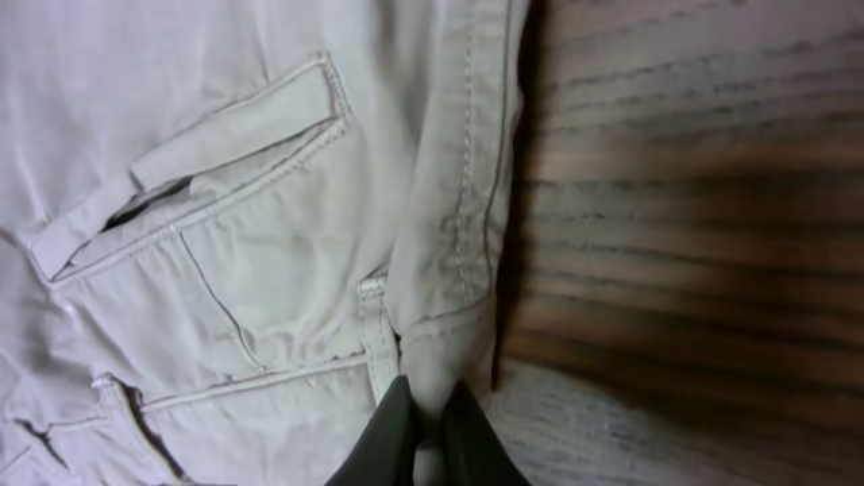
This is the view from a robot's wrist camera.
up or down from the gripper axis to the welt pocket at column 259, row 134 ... up
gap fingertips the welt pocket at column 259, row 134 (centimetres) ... 8.7
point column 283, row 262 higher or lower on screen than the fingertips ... higher
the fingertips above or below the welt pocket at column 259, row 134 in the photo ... below
